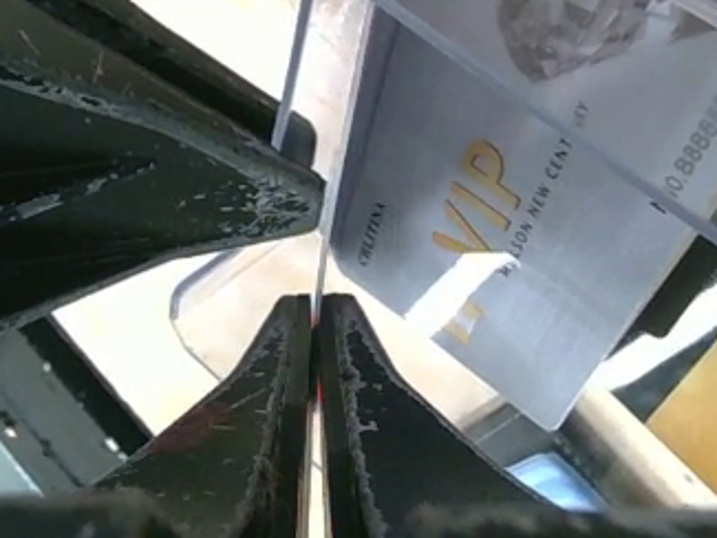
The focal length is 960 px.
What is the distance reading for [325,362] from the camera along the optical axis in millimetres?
113

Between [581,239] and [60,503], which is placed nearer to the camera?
[60,503]

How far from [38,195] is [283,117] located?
0.144 ft

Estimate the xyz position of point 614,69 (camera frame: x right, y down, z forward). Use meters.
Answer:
(0.035, -0.027, 0.127)

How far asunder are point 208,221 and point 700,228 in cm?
8.0

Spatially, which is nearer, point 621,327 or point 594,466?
point 621,327

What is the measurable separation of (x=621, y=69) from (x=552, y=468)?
0.385 ft

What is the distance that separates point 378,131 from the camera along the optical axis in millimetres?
162

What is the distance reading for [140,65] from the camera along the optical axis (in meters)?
0.147

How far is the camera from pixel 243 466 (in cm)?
8.3

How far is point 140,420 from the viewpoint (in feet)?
1.287

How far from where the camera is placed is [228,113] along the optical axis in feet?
0.523

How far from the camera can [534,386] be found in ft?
0.557

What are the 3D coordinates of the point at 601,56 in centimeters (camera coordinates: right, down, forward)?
(3.3, -2.9, 12.8)

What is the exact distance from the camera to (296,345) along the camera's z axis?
11.9cm

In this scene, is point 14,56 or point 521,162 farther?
point 521,162

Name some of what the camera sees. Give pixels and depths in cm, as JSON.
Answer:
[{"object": "grey card", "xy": [559, 208], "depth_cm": 14.5}]

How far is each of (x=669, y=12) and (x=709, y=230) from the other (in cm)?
3.1
